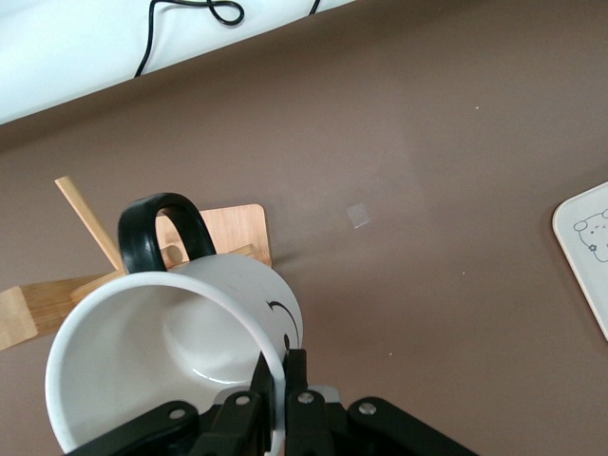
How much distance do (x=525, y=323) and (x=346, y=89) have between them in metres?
0.397

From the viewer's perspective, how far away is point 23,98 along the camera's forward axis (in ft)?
1.717

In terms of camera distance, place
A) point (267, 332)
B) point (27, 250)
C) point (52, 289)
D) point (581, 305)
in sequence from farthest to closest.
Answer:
point (27, 250) > point (581, 305) > point (52, 289) > point (267, 332)

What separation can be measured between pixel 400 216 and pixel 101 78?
464 millimetres

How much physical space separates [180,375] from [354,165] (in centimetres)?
37.0

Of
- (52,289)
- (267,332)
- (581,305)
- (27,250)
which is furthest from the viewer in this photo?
(27,250)

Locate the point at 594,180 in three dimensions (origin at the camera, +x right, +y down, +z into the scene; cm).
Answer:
(38.4, -6.8, 48.7)

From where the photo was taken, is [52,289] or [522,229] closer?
[52,289]

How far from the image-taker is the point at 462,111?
0.497 metres

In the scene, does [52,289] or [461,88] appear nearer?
[52,289]

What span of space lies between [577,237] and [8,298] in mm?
593

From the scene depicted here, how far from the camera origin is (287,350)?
0.157 m

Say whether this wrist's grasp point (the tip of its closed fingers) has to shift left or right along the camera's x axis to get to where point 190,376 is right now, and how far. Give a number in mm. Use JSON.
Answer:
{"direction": "left", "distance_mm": 55}

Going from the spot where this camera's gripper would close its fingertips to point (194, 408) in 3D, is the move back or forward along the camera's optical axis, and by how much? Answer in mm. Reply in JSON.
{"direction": "back", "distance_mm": 52}

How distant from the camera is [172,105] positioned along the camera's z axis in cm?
51.4

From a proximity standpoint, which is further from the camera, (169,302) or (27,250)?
(27,250)

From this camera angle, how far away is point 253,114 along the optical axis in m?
0.509

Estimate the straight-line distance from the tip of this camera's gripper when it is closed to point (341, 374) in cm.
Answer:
36.1

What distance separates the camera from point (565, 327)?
48.5cm

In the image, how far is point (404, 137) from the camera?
19.66 inches

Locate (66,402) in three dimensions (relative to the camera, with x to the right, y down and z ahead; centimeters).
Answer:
(-9.7, 6.9, 14.8)

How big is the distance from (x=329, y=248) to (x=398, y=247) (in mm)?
93

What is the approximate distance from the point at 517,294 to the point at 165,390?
0.463m

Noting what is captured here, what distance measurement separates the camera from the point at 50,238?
1.697ft

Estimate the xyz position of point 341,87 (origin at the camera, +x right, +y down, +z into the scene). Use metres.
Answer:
(0.047, -0.198, 0.504)

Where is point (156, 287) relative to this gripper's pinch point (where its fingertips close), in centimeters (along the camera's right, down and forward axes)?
(-6.7, -3.4, 2.4)

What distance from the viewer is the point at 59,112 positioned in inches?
20.51
